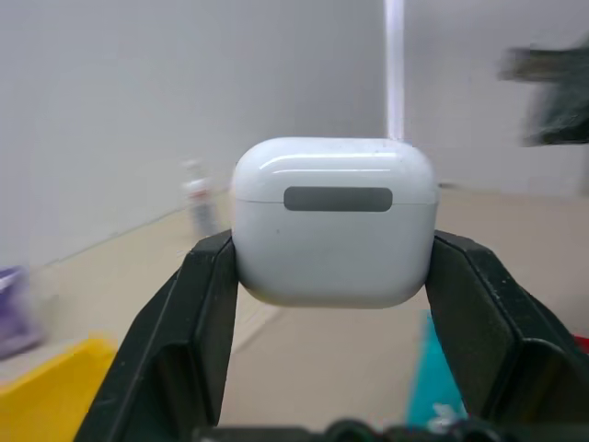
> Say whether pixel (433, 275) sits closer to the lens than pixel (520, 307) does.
nope
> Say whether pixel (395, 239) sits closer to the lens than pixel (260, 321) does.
yep
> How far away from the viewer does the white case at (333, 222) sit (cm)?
8.2 cm
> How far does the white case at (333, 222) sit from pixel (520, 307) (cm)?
3.9 cm
